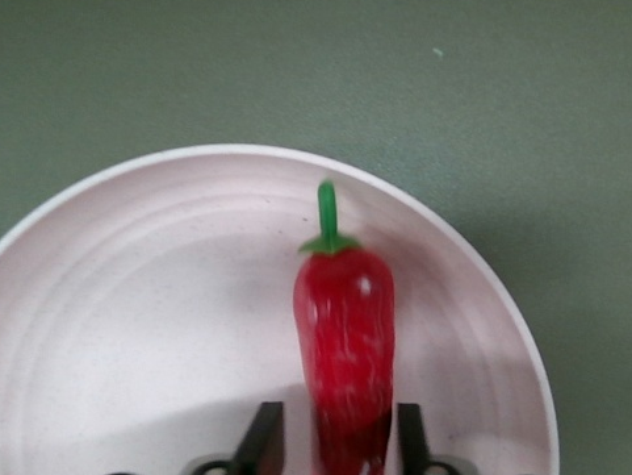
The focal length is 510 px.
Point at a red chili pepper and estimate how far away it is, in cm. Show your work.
Location: (342, 311)
Opposite edges: (302, 365), (393, 365)
Apparent size = 393 - 302 = 91 px
Physical size ~ 2.6 cm
Depth = focal length * physical size / apparent size = 510 * 2.6 / 91 = 14.6 cm
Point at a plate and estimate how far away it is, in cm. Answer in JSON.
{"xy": [117, 311], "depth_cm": 17.2}
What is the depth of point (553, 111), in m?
0.180
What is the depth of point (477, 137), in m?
0.180
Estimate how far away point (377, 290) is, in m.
0.146
